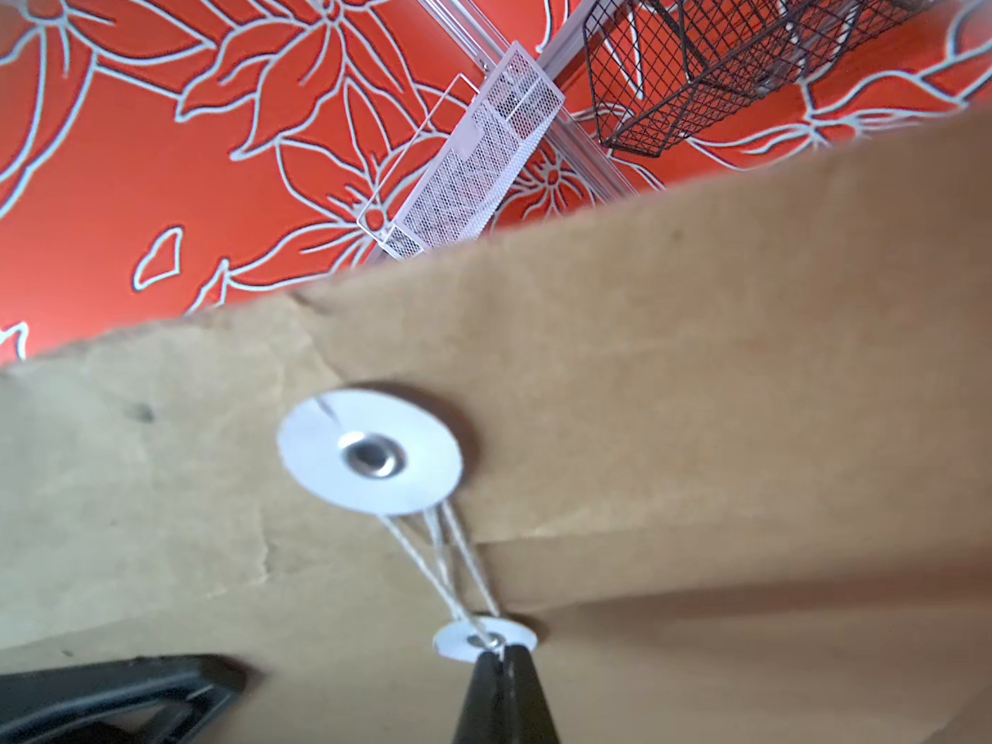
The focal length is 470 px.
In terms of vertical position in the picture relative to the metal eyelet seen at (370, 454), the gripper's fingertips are further down.
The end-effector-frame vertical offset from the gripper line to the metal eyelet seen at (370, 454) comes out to 4.8 cm up.
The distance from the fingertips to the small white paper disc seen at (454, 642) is 2.7 cm.
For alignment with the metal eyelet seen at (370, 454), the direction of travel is left.
